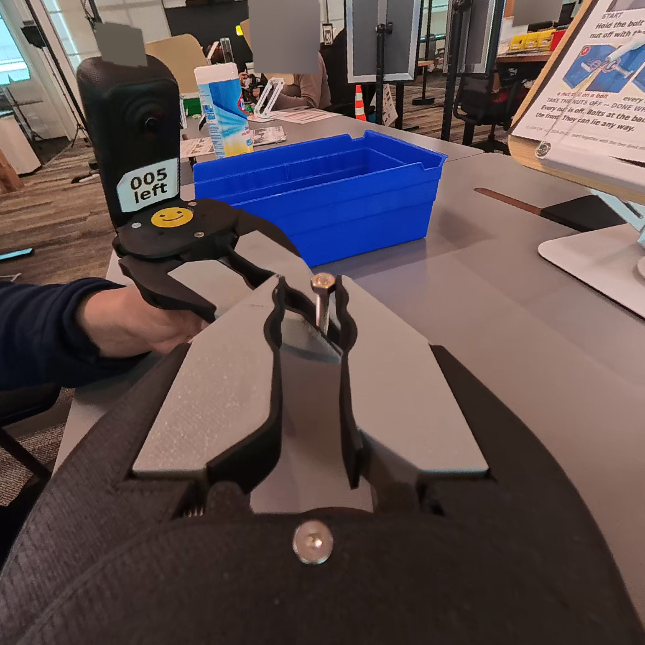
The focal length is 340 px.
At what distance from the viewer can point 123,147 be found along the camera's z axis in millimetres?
170

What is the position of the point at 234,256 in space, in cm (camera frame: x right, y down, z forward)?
(-5.3, -4.0, 19.4)

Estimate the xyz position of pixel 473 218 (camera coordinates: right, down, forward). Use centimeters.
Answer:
(21.0, -14.9, 47.8)

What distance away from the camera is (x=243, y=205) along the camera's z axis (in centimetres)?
33.0

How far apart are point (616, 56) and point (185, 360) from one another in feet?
1.321

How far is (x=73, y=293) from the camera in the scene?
27.6 cm

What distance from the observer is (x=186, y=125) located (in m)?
1.527

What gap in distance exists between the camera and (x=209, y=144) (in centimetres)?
110.8

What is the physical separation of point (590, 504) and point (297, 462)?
168 mm

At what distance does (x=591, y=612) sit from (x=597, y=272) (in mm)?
396

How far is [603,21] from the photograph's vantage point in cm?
28.7

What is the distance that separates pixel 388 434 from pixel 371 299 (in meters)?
0.055

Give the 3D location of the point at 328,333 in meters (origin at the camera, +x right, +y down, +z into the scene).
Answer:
(0.002, 0.004, 0.165)

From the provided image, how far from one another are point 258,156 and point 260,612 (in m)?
0.544

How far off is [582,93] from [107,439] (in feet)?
1.359

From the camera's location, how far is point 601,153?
0.270 m

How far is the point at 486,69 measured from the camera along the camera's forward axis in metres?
0.847

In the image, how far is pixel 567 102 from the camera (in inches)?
11.89
